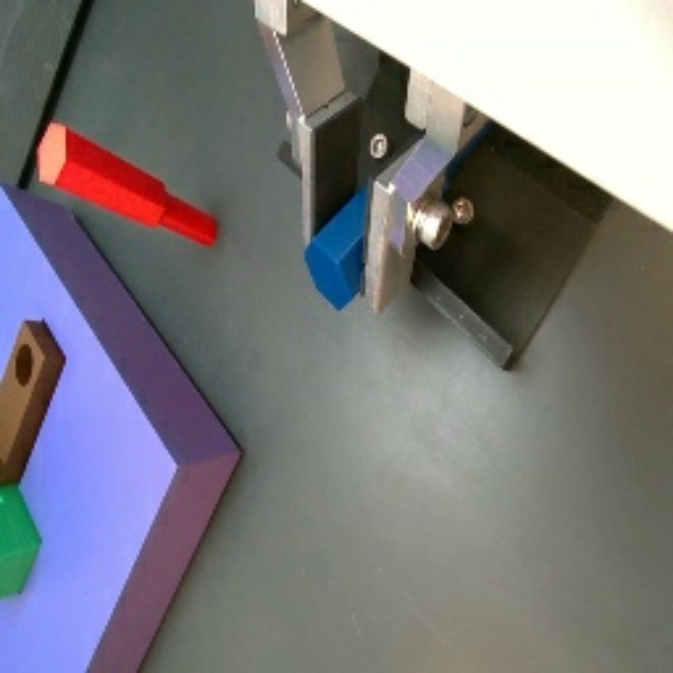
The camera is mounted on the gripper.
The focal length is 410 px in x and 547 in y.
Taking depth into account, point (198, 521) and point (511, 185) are 21.4 cm apart.
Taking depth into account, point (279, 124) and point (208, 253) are 7.6 cm apart.
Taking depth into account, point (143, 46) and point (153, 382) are 20.5 cm apart.
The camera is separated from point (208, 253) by 26.9 cm.
